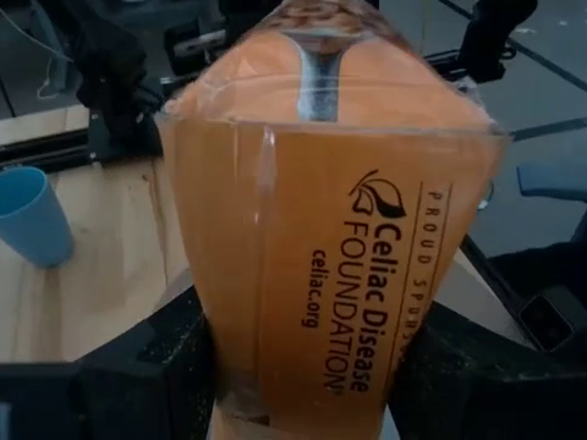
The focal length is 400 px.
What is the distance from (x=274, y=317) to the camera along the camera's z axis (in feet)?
0.25

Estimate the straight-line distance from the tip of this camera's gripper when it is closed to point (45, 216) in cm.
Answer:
39.9

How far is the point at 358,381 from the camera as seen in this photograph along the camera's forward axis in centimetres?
8.2

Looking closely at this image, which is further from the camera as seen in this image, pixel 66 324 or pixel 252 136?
pixel 66 324

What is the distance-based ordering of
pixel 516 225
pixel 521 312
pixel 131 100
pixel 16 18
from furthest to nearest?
1. pixel 16 18
2. pixel 516 225
3. pixel 131 100
4. pixel 521 312

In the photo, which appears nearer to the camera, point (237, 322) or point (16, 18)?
point (237, 322)

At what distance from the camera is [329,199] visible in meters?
0.06

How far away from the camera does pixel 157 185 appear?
54.5cm

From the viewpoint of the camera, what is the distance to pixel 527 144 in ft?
6.72

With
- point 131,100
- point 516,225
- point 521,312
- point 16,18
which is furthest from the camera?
point 16,18

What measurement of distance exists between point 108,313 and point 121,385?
1.362 feet

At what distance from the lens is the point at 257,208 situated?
0.215 feet

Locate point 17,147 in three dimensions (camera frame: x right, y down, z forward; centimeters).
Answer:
(-42.9, -11.4, 58.2)

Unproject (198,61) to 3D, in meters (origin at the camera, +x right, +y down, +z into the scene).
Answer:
(-0.087, -0.144, 0.356)

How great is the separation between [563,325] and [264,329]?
0.37 metres

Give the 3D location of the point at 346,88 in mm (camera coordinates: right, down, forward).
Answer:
(8, -21, 63)

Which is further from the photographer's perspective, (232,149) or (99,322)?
(99,322)

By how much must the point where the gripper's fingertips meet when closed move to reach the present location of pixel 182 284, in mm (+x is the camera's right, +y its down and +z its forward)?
(-126, 51, 324)

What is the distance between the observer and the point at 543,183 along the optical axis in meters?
0.89

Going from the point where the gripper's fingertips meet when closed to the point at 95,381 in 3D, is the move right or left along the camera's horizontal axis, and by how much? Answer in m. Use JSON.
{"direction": "left", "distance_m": 0.022}

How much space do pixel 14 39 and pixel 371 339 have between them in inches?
155.15

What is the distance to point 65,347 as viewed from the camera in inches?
15.07

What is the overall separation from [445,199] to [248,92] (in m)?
0.04

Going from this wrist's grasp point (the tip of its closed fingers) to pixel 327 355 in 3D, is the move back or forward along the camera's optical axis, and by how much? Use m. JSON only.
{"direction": "back", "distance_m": 0.031}

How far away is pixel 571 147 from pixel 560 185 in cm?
142.0

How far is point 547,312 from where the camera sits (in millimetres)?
367
